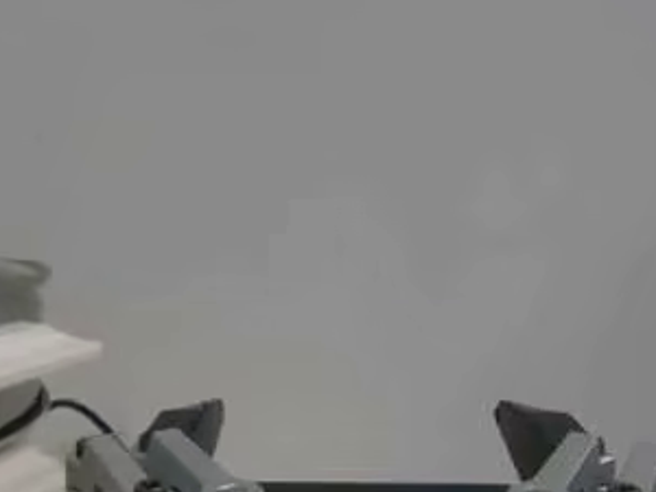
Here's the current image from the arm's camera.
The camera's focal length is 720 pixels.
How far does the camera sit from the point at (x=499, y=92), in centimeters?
55.5 centimeters
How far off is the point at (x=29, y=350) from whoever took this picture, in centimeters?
29.1 centimeters
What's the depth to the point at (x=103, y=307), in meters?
0.646 meters
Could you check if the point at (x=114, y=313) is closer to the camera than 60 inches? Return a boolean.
true
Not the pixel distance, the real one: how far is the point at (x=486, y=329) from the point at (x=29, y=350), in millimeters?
366 millimeters
